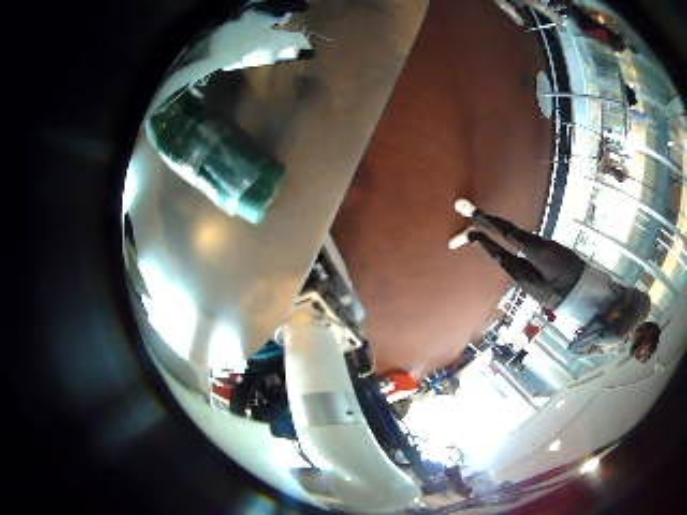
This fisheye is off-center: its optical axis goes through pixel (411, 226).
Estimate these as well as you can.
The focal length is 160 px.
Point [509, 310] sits 329 centimetres from the camera.
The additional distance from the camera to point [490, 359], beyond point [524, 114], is 208 centimetres.
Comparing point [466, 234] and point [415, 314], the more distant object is point [415, 314].
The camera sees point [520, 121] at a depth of 119 centimetres.
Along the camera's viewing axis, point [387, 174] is 89 centimetres out.
